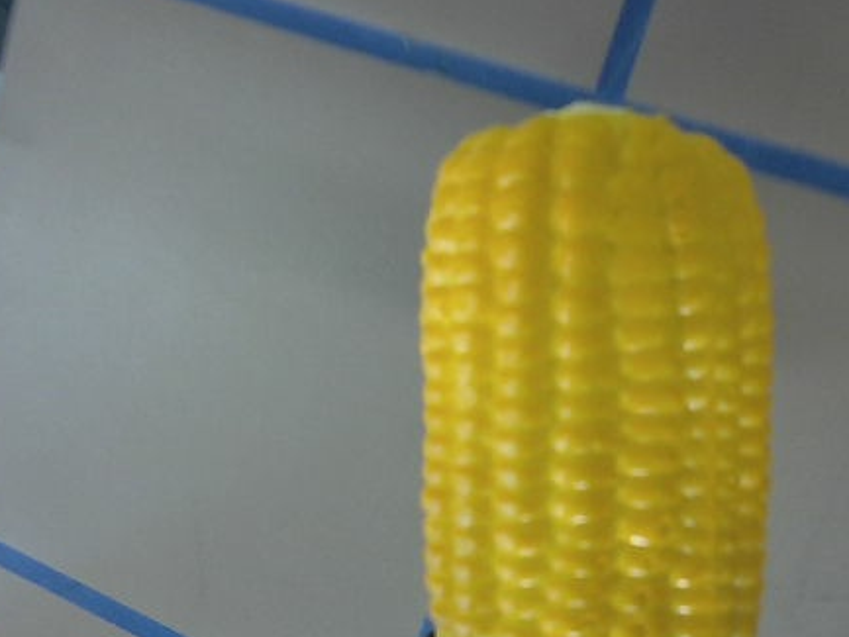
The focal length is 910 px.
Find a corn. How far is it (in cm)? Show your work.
Pixel: (597, 324)
Endpoints: (424, 466), (767, 466)
Size in the image = 767 - 424 = 343 px
True size ≈ 5.1 cm
Depth = focal length * true size / size in the image = 910 * 5.1 / 343 = 13.5 cm
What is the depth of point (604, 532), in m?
0.126
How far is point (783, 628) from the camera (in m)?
0.290
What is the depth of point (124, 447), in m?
0.355
